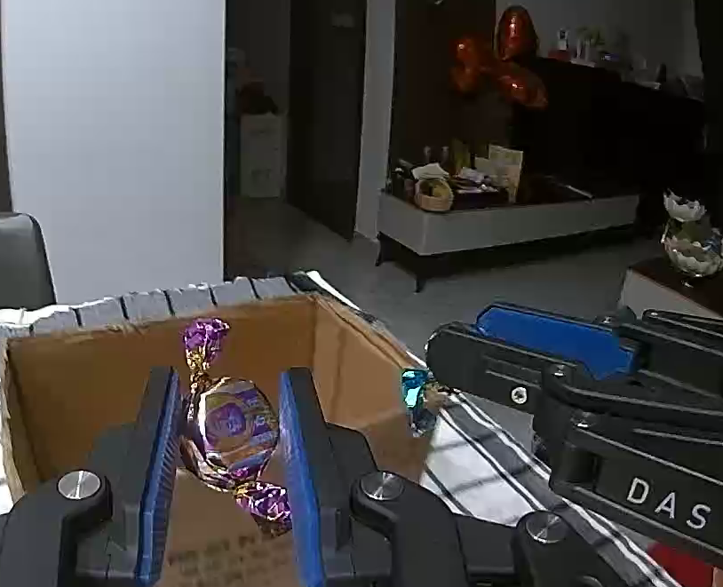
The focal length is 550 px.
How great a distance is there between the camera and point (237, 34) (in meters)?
3.504

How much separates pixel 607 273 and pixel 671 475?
10.557ft

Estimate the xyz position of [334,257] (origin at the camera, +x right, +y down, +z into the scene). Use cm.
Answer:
(-14.1, -18.4, 284.4)

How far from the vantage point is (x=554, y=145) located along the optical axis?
3.000 meters

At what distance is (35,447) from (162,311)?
355 mm

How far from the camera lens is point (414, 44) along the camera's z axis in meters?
2.449

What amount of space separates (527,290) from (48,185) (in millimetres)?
2204

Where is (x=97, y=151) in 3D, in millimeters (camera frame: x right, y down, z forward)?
(-672, -366, 1253)

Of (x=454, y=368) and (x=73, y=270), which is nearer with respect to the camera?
(x=454, y=368)

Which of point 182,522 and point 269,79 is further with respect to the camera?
point 269,79

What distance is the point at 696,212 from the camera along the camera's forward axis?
1795mm

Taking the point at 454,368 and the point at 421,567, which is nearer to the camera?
the point at 421,567

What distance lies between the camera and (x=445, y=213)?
8.034ft

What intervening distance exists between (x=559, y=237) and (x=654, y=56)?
6.000ft

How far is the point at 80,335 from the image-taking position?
0.315m

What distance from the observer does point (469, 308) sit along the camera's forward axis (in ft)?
8.002

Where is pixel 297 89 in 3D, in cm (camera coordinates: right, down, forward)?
(-38.6, -132.5, 336.8)

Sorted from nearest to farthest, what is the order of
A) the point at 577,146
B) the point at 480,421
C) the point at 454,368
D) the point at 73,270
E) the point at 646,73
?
1. the point at 454,368
2. the point at 480,421
3. the point at 73,270
4. the point at 577,146
5. the point at 646,73

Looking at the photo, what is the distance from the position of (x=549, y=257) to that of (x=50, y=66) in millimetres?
2806

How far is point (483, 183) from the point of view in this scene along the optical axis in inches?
103.51

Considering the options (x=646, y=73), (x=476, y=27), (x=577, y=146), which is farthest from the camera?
(x=646, y=73)

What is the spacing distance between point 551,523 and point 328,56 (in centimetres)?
326.6

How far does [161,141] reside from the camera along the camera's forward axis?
4.386ft
